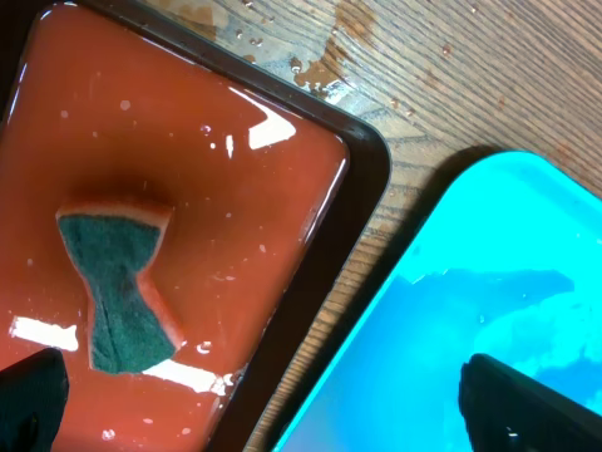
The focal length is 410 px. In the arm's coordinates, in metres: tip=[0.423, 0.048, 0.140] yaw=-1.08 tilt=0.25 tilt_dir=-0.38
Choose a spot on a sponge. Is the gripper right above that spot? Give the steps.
Sponge: at (110, 230)
Going straight down, the gripper lands at: (213, 214)
Offset right in the picture ~ -0.050 m
Offset up in the picture ~ 0.002 m
Picture right, in the arm's axes = (cos(yaw), sin(yaw)) = (cos(-1.08), sin(-1.08)) = (0.471, -0.882)
Picture up, in the arm's axes = (-sin(yaw), cos(yaw)) = (0.882, 0.471)
Move = offset right * picture right + offset up * picture up = -0.050 * (0.471, -0.882) + 0.002 * (0.882, 0.471) = (-0.022, 0.045) m
Target = tip + move = (0.423, 0.048) + (-0.022, 0.045) = (0.401, 0.093) m
Distance to move = sqrt((-0.022)**2 + 0.045**2) = 0.050 m
Lined up (within 0.02 m)? 0.050 >= 0.02, so no
